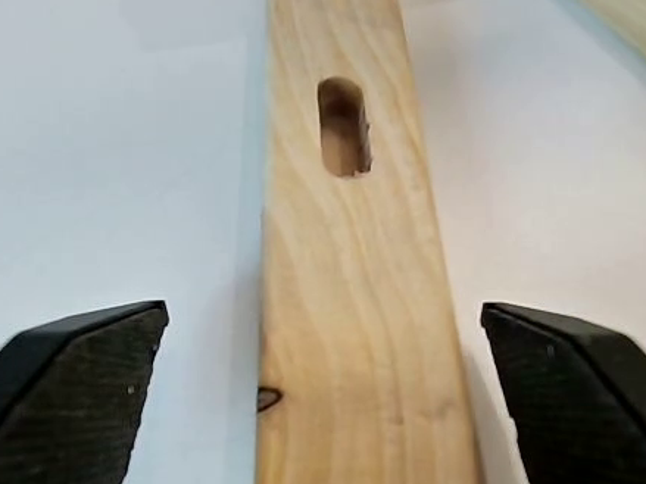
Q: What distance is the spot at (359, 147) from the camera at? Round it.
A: about 4 inches
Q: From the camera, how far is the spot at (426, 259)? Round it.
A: about 4 inches
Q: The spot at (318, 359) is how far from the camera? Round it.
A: about 3 inches
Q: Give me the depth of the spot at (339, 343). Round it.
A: about 3 inches
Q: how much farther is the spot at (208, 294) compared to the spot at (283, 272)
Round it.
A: about 1 inch
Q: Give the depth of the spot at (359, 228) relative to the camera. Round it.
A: about 4 inches
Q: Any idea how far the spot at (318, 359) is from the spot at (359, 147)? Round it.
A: about 2 inches
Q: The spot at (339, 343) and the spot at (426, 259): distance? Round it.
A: about 1 inch
